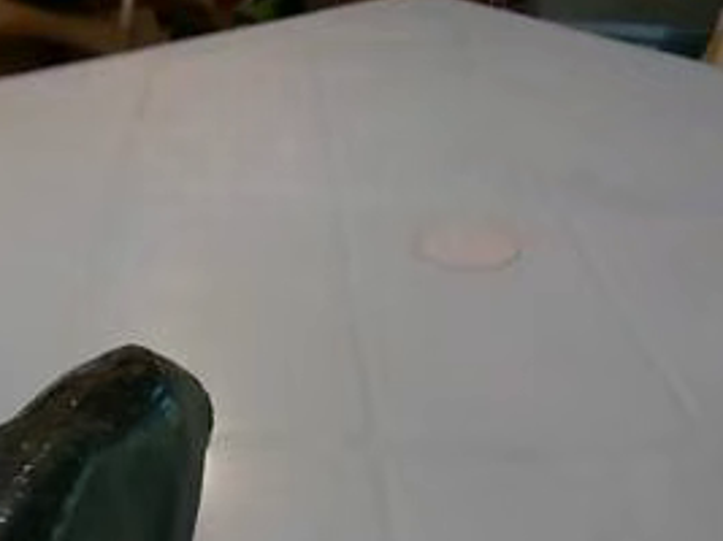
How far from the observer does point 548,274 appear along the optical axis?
501 millimetres

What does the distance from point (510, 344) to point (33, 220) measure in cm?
25.5

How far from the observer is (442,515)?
1.110ft

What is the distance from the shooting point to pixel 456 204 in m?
0.58

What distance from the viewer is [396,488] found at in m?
0.35

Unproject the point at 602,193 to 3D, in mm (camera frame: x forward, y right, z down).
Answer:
(596, 132, -43)

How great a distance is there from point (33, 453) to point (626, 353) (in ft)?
1.24

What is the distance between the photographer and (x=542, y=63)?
87.3cm

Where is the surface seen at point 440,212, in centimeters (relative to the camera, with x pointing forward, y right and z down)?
(56.5, 4.1, -3.0)

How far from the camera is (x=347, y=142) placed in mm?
677

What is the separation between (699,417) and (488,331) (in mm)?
98

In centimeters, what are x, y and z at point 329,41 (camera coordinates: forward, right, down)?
(90.8, -2.4, -18.3)

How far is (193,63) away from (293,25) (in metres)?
0.12

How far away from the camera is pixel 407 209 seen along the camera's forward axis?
56.9 centimetres

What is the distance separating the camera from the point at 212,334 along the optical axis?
45.0 cm

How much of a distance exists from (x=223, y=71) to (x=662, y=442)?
54.9cm

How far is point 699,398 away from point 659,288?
97mm

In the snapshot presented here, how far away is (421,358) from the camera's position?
16.96 inches
